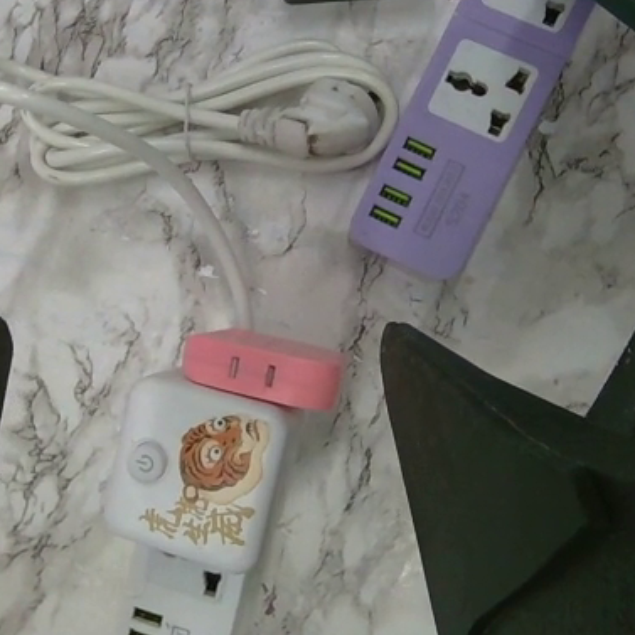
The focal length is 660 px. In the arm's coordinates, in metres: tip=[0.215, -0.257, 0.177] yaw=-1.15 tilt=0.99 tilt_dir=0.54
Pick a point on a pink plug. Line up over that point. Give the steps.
Pink plug: at (265, 371)
Spot straight below the gripper: (259, 329)
Error right in the picture ≈ 0.006 m
Error up in the picture ≈ -0.013 m
Picture right, in the arm's axes = (cos(yaw), sin(yaw)) = (cos(-1.15), sin(-1.15)) = (0.408, -0.913)
Picture up, in the arm's axes = (-sin(yaw), cos(yaw)) = (0.913, 0.408)
Move = error right * picture right + error up * picture up = 0.006 * (0.408, -0.913) + (-0.013) * (0.913, 0.408) = (-0.009, -0.011) m
Target = tip + move = (0.215, -0.257) + (-0.009, -0.011) = (0.206, -0.268) m
Length of the move = sqrt((-0.009)^2 + (-0.011)^2) = 0.014 m
Lined up before the move (within 0.02 m)? 0.014 < 0.02, so yes
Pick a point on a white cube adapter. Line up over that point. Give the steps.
White cube adapter: at (202, 480)
Spot straight below the gripper: (259, 329)
Error right in the picture ≈ -0.014 m
Error up in the picture ≈ -0.048 m
Picture right, in the arm's axes = (cos(yaw), sin(yaw)) = (cos(-1.15), sin(-1.15)) = (0.408, -0.913)
Picture up, in the arm's axes = (-sin(yaw), cos(yaw)) = (0.913, 0.408)
Move = error right * picture right + error up * picture up = -0.014 * (0.408, -0.913) + (-0.048) * (0.913, 0.408) = (-0.050, -0.007) m
Target = tip + move = (0.215, -0.257) + (-0.050, -0.007) = (0.165, -0.264) m
Length of the move = sqrt((-0.050)^2 + (-0.007)^2) = 0.050 m
Lined up before the move (within 0.02 m)? 0.050 >= 0.02, so no
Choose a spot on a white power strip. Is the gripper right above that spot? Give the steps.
White power strip: at (186, 615)
Spot straight below the gripper: (259, 329)
Error right in the picture ≈ -0.035 m
Error up in the picture ≈ -0.120 m
Picture right, in the arm's axes = (cos(yaw), sin(yaw)) = (cos(-1.15), sin(-1.15)) = (0.408, -0.913)
Picture up, in the arm's axes = (-sin(yaw), cos(yaw)) = (0.913, 0.408)
Move = error right * picture right + error up * picture up = -0.035 * (0.408, -0.913) + (-0.120) * (0.913, 0.408) = (-0.124, -0.017) m
Target = tip + move = (0.215, -0.257) + (-0.124, -0.017) = (0.091, -0.274) m
Length of the move = sqrt((-0.124)^2 + (-0.017)^2) = 0.125 m
Lined up (within 0.02 m)? 0.125 >= 0.02, so no
